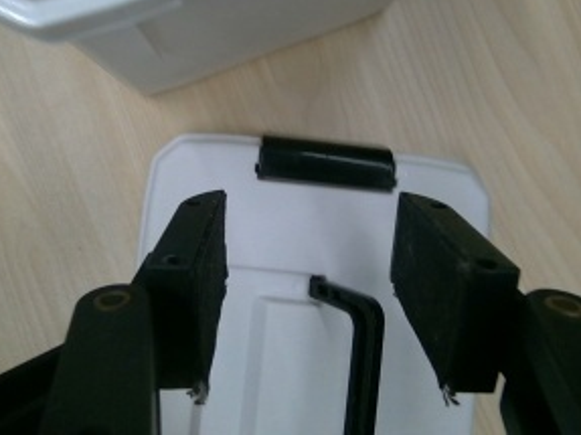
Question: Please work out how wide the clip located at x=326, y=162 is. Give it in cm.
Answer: It measures about 2 cm.

